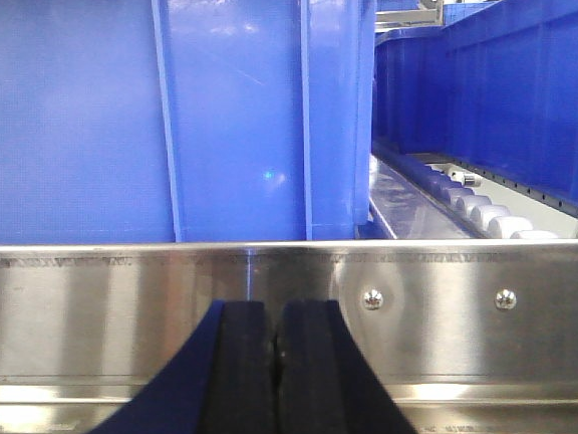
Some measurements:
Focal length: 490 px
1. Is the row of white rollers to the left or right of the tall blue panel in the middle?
Right
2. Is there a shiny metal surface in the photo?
Yes, there is.
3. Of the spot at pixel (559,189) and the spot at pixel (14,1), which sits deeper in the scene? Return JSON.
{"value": "spot at pixel (559,189)"}
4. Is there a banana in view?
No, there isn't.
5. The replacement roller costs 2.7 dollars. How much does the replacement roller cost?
The replacement roller costs 2.7 dollars.
